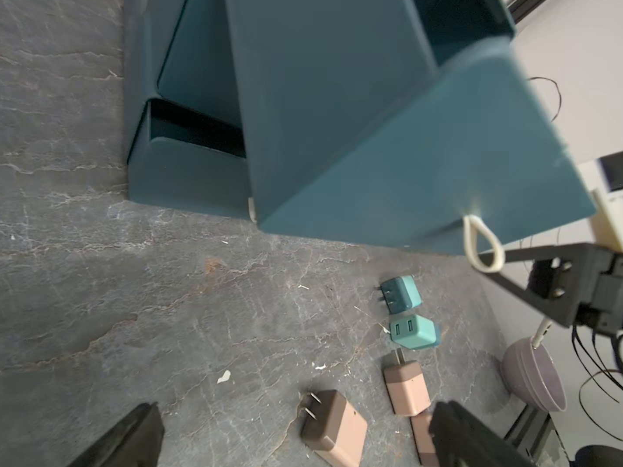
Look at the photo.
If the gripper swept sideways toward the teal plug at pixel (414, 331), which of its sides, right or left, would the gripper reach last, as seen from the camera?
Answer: right
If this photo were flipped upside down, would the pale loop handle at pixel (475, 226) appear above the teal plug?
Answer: no
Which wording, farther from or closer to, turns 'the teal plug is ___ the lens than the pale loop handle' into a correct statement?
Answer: farther from
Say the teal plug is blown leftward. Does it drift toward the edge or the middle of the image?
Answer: the middle
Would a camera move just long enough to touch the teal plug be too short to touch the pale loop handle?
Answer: no
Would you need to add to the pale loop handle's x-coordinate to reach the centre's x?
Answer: no
